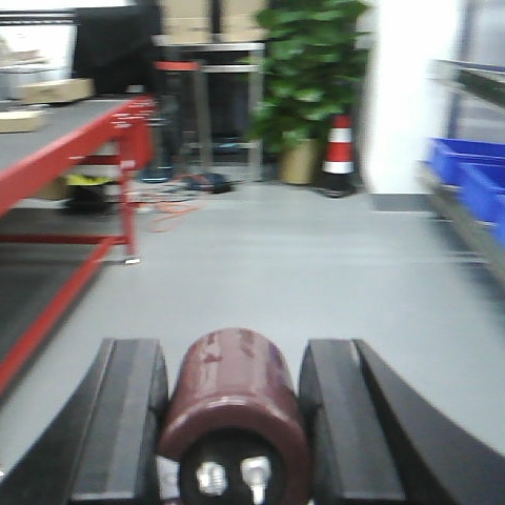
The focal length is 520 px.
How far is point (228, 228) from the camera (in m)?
2.820
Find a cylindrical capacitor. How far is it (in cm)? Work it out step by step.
Location: (231, 406)
Endpoints: (165, 416), (301, 416)
Size in pixels = 301 - 165 = 136 px
Physical size ≈ 2.2 cm
Depth = focal length * physical size / size in pixels = 520 * 2.2 / 136 = 8.4 cm
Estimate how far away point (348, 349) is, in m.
0.110
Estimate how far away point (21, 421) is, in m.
1.589
